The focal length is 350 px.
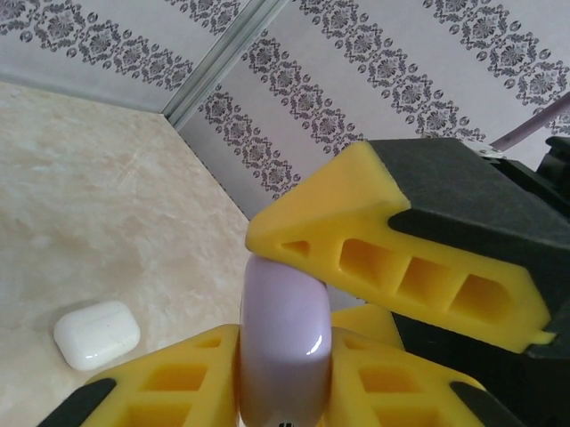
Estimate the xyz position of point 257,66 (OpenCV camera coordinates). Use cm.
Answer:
(-4.0, -28.2, 65.5)

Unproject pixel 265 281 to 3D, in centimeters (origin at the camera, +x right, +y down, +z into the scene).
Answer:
(-0.3, 1.4, 7.8)

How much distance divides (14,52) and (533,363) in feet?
1.81

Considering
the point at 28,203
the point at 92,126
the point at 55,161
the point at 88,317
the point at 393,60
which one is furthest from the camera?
the point at 393,60

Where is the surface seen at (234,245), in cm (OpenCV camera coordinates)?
(-6.6, 4.3, 52.6)

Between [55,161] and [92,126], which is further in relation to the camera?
[92,126]

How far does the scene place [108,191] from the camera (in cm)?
39.8

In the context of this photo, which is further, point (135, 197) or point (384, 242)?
point (135, 197)

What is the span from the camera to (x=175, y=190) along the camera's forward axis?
50.8 centimetres

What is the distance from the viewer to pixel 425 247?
6.6cm

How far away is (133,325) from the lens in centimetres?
28.1

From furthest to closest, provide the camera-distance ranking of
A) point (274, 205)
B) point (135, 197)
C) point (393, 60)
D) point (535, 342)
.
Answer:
point (393, 60) → point (135, 197) → point (274, 205) → point (535, 342)

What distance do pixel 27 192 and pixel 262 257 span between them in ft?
1.07

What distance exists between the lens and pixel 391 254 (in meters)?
0.07

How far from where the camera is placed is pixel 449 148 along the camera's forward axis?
0.09m

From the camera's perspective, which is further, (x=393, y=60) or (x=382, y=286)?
(x=393, y=60)

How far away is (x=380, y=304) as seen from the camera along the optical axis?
0.07 meters

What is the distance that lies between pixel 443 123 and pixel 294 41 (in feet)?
0.97

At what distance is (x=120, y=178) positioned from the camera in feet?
1.42

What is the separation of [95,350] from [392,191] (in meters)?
0.26

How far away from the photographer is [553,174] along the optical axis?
0.10 m

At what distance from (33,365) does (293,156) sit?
51.0 cm

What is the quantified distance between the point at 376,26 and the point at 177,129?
0.42 m
